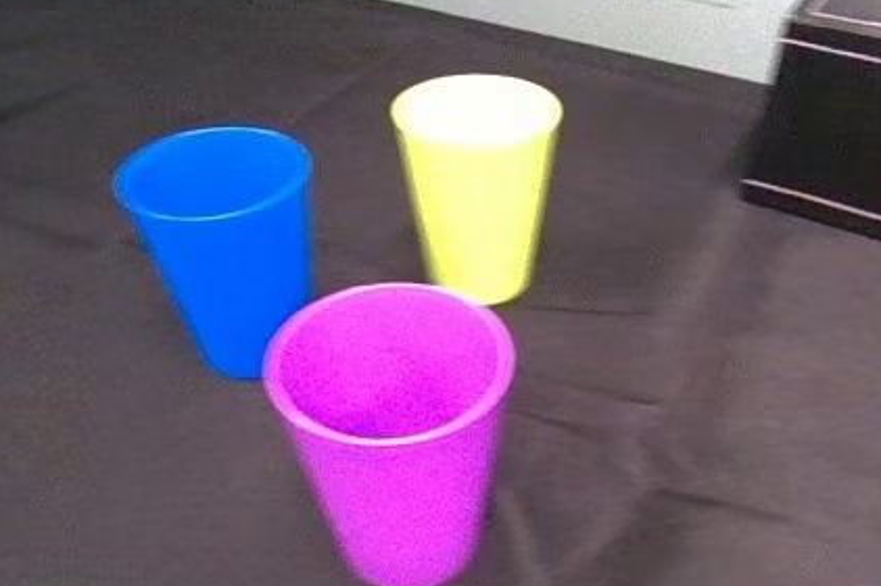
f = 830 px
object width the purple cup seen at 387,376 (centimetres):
5.8
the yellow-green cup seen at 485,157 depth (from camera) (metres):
0.302
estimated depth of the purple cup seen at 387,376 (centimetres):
26.0
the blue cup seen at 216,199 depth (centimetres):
32.3
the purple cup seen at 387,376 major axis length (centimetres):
8.8
